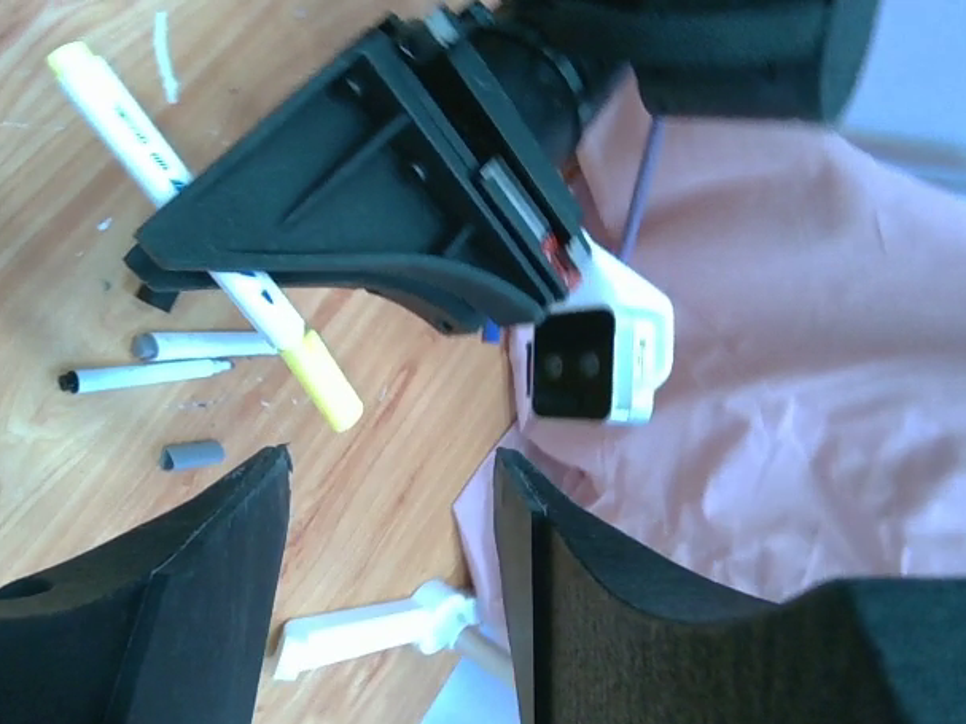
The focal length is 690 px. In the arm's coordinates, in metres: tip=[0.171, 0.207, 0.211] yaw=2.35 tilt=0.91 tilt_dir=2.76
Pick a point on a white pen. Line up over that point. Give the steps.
White pen: at (107, 104)
Spot straight below the gripper: (9, 255)
Offset right in the image: about 0.002 m
Offset up in the image: about 0.064 m
Image right, in the arm's axes = (cos(yaw), sin(yaw)) = (cos(2.35), sin(2.35)) = (-0.703, 0.711)
Image up, in the arm's axes = (-sin(yaw), cos(yaw)) = (-0.711, -0.703)
Move = offset right * image right + offset up * image up = 0.002 * (-0.703, 0.711) + 0.064 * (-0.711, -0.703) = (-0.047, -0.044) m
Target = tip + move = (0.171, 0.207) + (-0.047, -0.044) = (0.124, 0.163) m
Distance to move = sqrt((-0.047)^2 + (-0.044)^2) = 0.064 m
Lined up before the move (within 0.02 m)? 0.064 >= 0.02, so no
